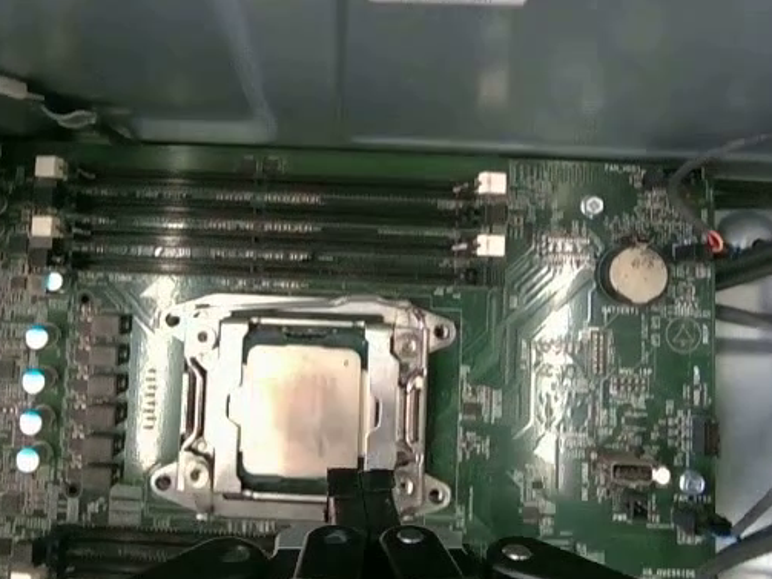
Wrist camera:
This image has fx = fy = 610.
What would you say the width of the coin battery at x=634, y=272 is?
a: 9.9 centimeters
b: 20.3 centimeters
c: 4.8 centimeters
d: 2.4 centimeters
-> d
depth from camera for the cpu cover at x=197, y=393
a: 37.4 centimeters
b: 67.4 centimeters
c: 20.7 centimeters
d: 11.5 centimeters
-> c
